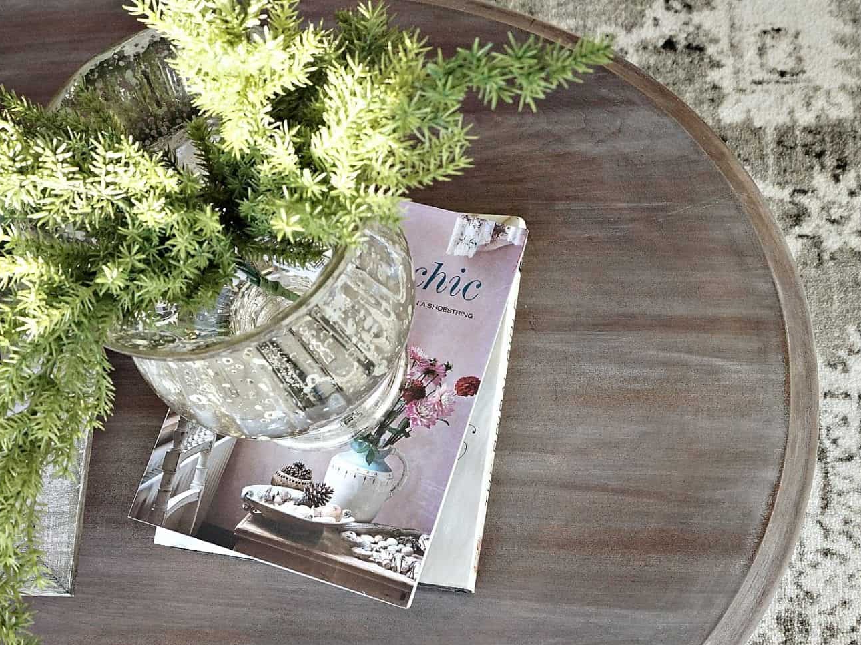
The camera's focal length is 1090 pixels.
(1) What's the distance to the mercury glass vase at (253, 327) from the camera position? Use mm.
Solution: 659
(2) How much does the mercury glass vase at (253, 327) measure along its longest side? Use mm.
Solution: 263
